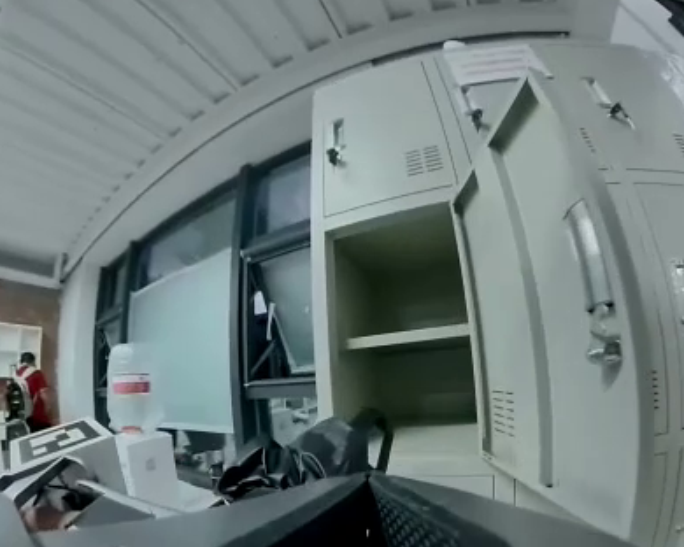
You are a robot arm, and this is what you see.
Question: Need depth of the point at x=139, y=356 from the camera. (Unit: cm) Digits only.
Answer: 113.2

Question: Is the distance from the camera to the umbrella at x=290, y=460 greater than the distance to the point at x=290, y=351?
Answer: No.

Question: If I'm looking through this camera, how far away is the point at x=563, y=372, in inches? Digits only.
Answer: 7.0

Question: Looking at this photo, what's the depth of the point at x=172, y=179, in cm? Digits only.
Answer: 201.3

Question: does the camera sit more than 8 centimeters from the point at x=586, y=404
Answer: Yes.

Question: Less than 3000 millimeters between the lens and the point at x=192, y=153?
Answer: Yes.

